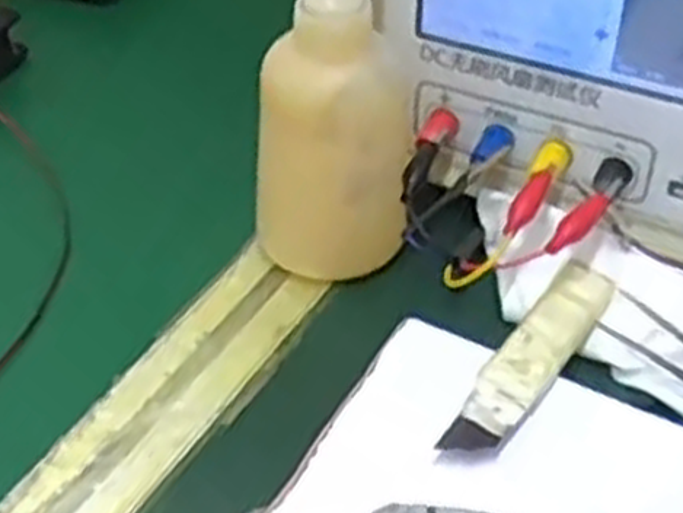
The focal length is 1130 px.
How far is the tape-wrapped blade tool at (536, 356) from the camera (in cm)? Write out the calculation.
Opposite edges: (600, 273), (457, 451)
Actual size parallel to the image plane ≈ 8.2 cm
Apparent size = sqrt((600 - 457)^2 + (451 - 273)^2) = 228 px
Distance from the camera = focal length * actual size / apparent size = 1130 * 8.2 / 228 = 40.6 cm
